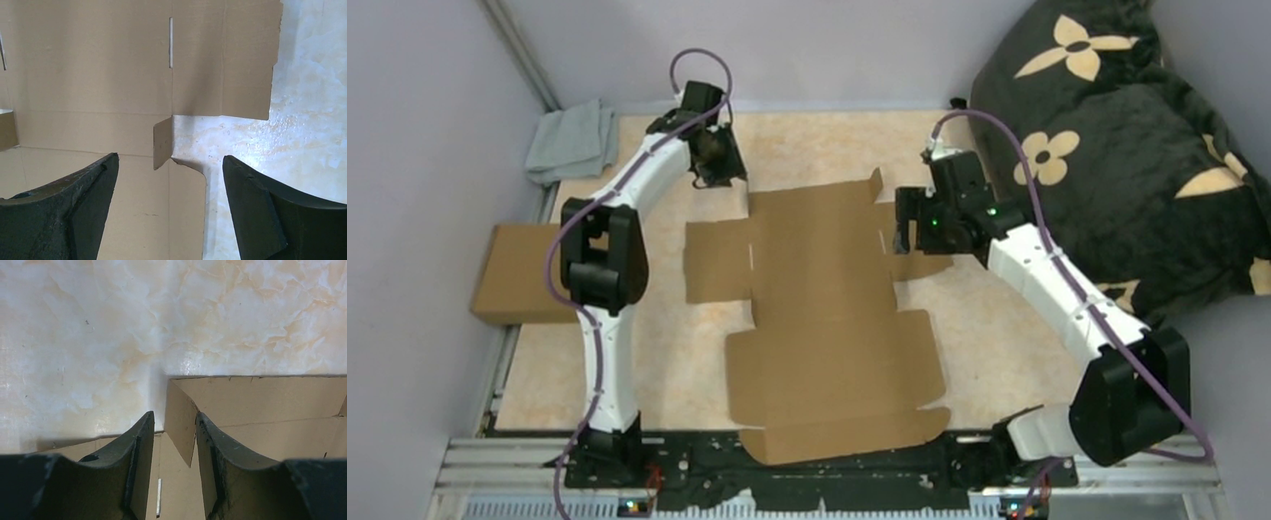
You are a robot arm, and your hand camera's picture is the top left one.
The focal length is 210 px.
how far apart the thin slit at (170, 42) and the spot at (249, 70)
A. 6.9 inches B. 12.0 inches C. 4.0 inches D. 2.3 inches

C.

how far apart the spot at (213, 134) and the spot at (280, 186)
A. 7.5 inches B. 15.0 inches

A.

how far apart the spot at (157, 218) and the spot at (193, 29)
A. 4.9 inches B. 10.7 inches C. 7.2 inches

B.

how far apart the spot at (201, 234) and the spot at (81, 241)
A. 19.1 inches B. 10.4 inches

B.

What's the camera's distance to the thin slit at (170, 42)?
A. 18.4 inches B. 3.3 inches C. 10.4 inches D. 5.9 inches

C.

